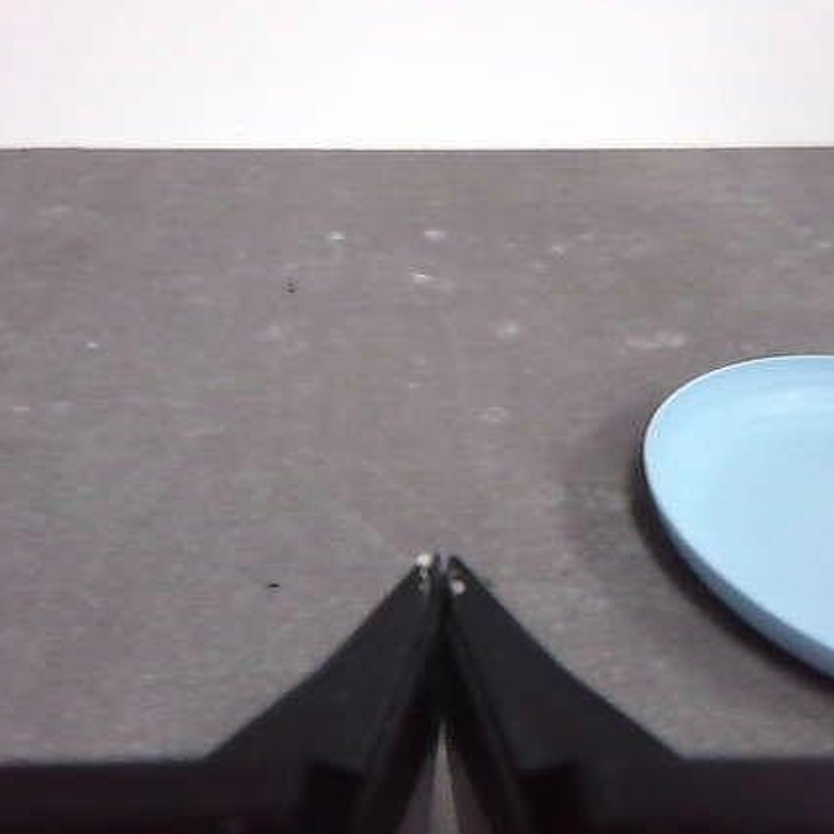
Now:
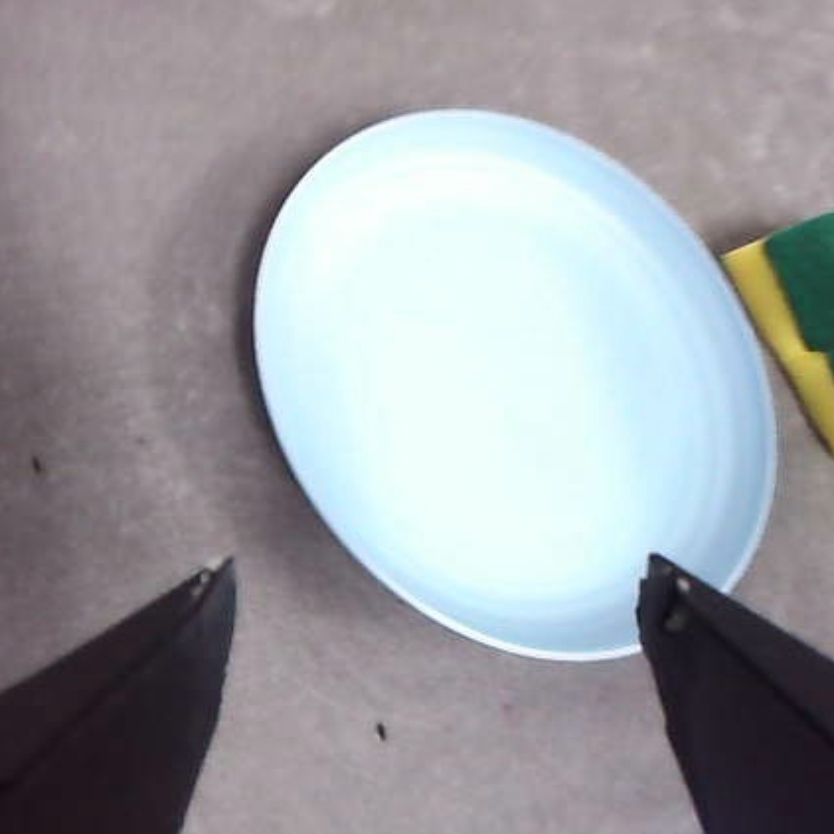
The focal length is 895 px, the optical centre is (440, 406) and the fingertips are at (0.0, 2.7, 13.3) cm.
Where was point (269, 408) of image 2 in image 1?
[676, 541]
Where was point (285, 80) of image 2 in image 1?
[652, 378]
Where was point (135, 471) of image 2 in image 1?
[562, 590]
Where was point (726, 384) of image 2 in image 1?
out of view
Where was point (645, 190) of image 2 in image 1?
out of view
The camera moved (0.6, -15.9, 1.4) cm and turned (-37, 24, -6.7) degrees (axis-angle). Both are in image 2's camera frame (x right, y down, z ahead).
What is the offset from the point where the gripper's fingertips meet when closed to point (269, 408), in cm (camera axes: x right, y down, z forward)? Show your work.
Match in image 1: (676, 541)
Lens distortion: small
Without the rotation = (676, 541) rotated by (37, -24, 6.7) degrees = (305, -77)
Shift in y = -77 - 408 = -485 px
Pixels from centre = -77 - 406 = -483 px
Depth = (focal length · move down - pixels from centre · move ahead) / shift = (895 · (-15.9) - (-483) · 1.4) / (-485) = (-14230.5 - (-676.2)) / (-485) = -13554.3 / (-485) = 27.9 cm
Right of the camera = (x - centre x) · depth / focal length = (269 - 440) · 27.9 / 895 = -5.3 cm
Down from the camera = (y - centre y) · depth / focal length = (408 - 406) · 27.9 / 895 = 0.1 cm
From the fingertips = (right, down, depth) - fingertips = (-5.3, 0.1, 27.9) - (0.0, 2.7, 13.3) = (-5.3, -2.6, 14.6) cm
Between the fingers? no
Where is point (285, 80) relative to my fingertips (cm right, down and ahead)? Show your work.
Match in image 1: (652, 378)
Lens distortion: small
Without the rotation = (652, 378) rotated by (37, -24, 6.7) degrees = (307, -307)
Shift in y = -307 - 80 = -387 px
Pixels from centre = -307 - 406 = -713 px
Depth = (focal length · move down - pixels from centre · move ahead) / shift = (895 · (-15.9) - (-713) · 1.4) / (-387) = (-14230.5 - (-998.2)) / (-387) = -13232.3 / (-387) = 34.2 cm
Right of the camera = (x - centre x) · depth / focal length = (285 - 440) · 34.2 / 895 = -5.9 cm
Down from the camera = (y - centre y) · depth / focal length = (80 - 406) · 34.2 / 895 = -12.5 cm
From the fingertips = (right, down, depth) - fingertips = (-5.9, -12.5, 34.2) - (0.0, 2.7, 13.3) = (-5.9, -15.2, 20.9) cm
Between the fingers? no
